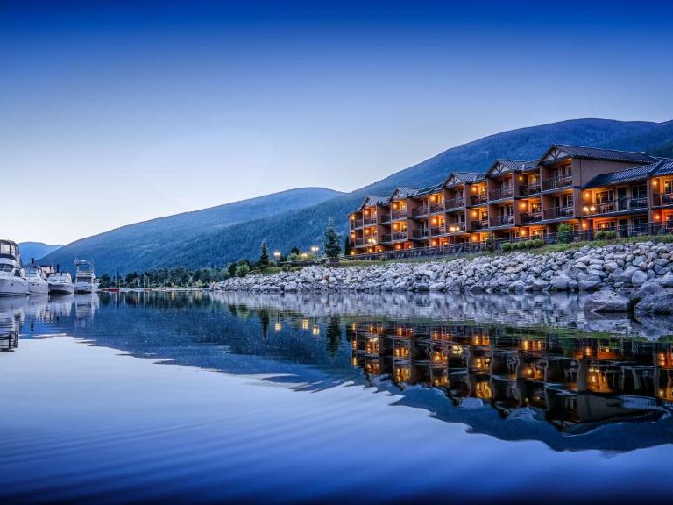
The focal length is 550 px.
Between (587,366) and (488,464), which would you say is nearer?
(488,464)

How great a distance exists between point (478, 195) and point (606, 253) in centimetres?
3282

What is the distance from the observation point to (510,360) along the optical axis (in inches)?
348

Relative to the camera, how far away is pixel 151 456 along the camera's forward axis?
168 inches

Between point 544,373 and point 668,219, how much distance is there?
50.4 meters

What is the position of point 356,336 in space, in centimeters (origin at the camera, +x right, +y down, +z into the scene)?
(46, 202, 1337)

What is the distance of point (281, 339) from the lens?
43.7 ft

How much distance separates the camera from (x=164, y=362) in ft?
31.7

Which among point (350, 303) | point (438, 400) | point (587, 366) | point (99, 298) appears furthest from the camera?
point (99, 298)

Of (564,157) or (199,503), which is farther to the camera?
(564,157)

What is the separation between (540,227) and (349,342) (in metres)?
54.7

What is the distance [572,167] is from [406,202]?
1044 inches

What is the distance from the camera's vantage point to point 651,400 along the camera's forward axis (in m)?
6.15

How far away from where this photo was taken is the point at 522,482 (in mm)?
3760

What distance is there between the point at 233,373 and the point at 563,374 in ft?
15.4

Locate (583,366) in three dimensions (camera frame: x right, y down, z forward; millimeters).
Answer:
(3588, 1670, 8278)

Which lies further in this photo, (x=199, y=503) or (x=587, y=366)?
(x=587, y=366)

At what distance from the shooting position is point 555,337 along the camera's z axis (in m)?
12.0

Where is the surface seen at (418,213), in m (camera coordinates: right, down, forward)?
(11.53, -5.51, 79.12)

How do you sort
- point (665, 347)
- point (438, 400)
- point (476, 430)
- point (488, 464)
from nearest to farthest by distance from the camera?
point (488, 464) < point (476, 430) < point (438, 400) < point (665, 347)

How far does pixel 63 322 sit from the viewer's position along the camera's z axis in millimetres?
20542

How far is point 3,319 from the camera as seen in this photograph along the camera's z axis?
20.9 meters

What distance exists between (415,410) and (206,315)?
19.5 meters
